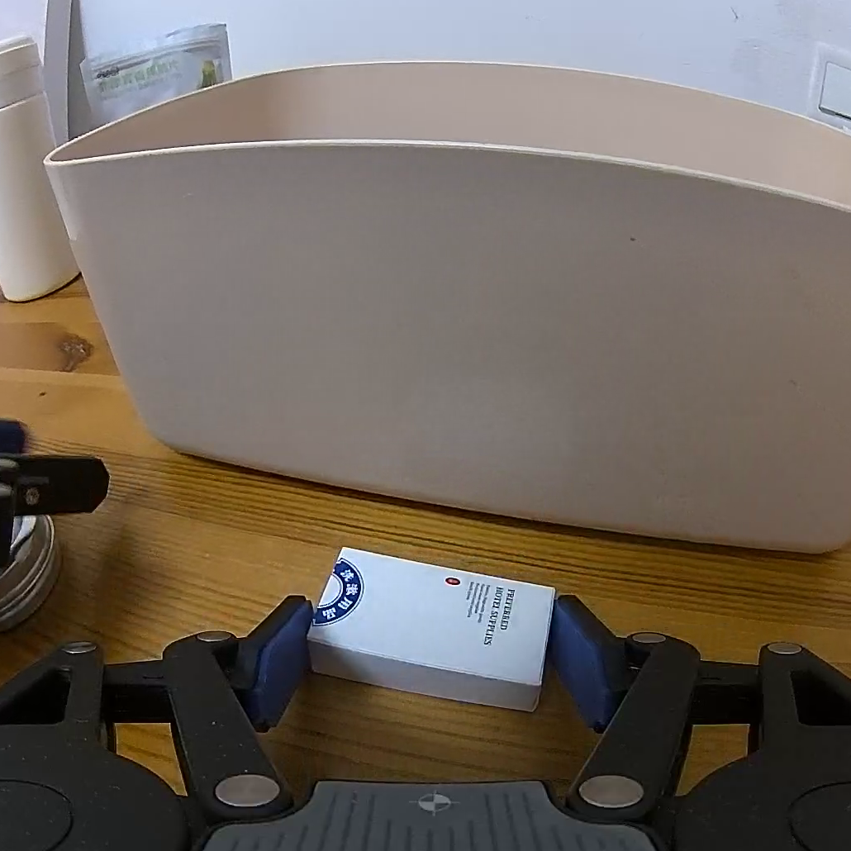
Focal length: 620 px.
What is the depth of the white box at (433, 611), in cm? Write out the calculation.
Real span ≈ 3.0 cm
Edges: (418, 692), (442, 567)
Span in the image = √((442 − 418)² + (692 − 567)²) = 127 px
Depth = focal length × real span ÷ span in the image = 620 × 3.0 ÷ 127 = 14.6 cm
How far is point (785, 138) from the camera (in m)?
0.233
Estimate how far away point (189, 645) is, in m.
0.093
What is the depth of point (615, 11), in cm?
43.3
